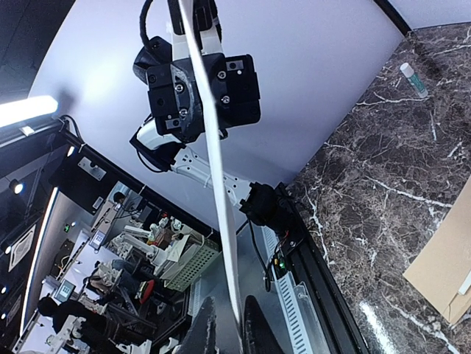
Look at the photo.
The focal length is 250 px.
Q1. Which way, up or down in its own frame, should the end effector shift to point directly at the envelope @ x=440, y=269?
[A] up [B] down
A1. B

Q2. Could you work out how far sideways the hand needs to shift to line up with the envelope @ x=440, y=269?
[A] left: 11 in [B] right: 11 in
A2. B

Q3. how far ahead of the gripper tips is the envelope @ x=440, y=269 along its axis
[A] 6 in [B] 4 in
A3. B

